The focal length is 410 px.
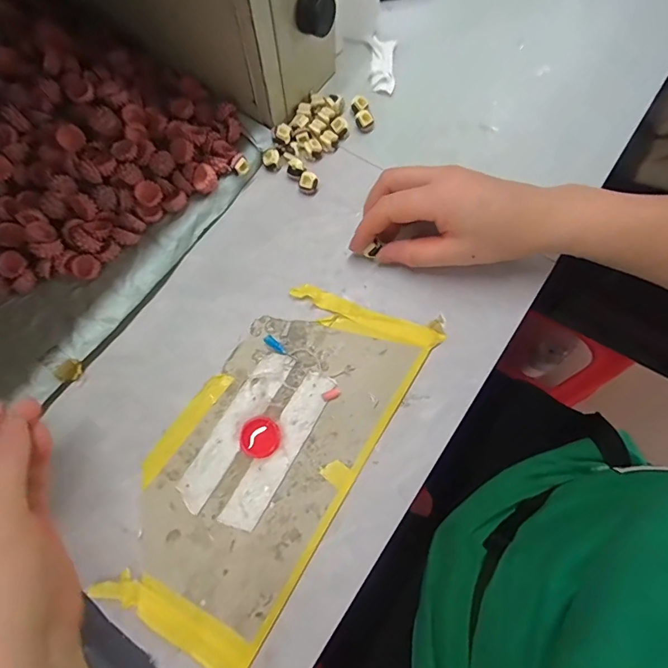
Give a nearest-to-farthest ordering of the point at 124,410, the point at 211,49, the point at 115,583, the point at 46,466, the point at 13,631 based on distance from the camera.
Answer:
1. the point at 13,631
2. the point at 46,466
3. the point at 115,583
4. the point at 124,410
5. the point at 211,49

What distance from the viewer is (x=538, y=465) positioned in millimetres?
412

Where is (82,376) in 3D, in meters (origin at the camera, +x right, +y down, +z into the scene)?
(-0.186, 0.031, 0.306)

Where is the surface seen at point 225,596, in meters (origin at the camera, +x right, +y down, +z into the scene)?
(-0.067, 0.161, 0.255)

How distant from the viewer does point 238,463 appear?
0.283 meters

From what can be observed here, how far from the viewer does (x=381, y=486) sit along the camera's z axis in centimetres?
27.8

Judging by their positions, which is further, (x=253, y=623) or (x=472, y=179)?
(x=472, y=179)

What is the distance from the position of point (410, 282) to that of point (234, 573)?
0.236 metres

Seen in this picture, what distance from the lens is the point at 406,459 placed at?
0.285 m

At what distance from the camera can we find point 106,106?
33.2 centimetres

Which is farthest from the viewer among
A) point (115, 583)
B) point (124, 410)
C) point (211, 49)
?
point (211, 49)

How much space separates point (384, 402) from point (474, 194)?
0.155 metres

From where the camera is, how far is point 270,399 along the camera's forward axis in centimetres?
29.6

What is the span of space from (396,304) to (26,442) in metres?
0.251

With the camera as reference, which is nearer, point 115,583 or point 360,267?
point 115,583

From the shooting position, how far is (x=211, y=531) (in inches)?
10.52

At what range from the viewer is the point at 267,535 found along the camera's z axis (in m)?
0.266

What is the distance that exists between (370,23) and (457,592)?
0.539 metres

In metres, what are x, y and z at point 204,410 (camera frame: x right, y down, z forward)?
(-0.093, 0.055, 0.297)

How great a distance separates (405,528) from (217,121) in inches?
19.12

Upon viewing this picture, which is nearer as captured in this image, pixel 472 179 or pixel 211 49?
pixel 472 179

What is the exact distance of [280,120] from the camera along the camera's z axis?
371mm

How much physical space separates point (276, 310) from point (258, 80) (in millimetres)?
184
